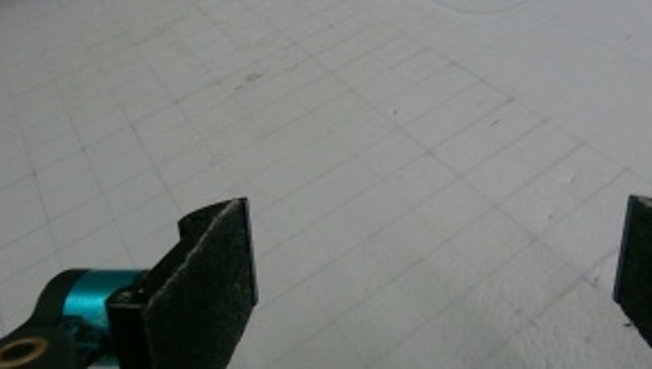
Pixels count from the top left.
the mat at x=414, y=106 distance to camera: 8.6 in
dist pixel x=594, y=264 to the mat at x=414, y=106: 4.1 in
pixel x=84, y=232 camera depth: 8.3 in
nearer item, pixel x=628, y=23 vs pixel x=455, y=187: Pixel x=455, y=187
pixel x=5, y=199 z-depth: 9.3 in
